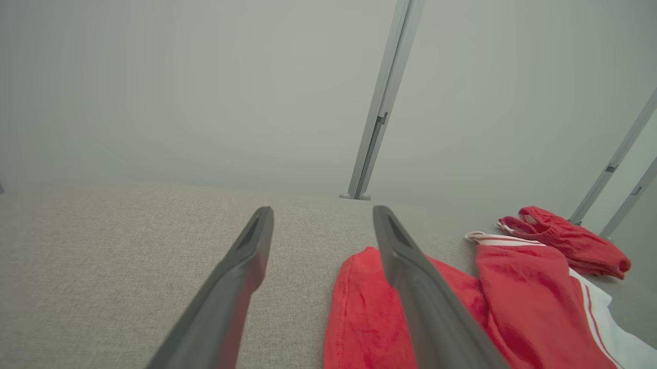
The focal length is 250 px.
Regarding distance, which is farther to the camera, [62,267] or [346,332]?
[62,267]

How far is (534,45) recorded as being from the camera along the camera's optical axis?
2.300 feet

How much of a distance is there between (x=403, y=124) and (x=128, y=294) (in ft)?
2.360

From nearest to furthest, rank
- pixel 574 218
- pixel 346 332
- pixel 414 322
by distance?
pixel 414 322 < pixel 346 332 < pixel 574 218

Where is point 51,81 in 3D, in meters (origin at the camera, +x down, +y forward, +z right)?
(-0.217, 0.538, -0.612)

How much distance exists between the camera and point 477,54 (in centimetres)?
69.1

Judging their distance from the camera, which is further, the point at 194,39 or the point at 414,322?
the point at 194,39

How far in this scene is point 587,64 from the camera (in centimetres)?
75.0

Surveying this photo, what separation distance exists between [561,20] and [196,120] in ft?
3.414

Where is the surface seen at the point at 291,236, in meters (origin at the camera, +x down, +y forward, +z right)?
(0.077, 0.337, -0.045)

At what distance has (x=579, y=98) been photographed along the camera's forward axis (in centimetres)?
79.9

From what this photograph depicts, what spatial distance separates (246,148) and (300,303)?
1.733 feet

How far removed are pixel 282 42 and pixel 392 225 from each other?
62.0 cm

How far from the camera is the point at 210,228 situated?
32.4cm

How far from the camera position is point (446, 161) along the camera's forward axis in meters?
0.833

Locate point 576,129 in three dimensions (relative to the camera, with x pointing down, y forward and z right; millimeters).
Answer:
(-173, 852, 879)

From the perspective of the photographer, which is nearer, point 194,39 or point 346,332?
point 346,332

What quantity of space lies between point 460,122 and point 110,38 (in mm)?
923

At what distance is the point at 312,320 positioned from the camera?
9.04 inches

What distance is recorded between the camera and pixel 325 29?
60.1 centimetres

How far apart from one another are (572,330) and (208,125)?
746mm

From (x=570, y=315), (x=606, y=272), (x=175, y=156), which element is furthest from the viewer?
(x=175, y=156)

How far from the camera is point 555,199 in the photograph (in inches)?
38.78
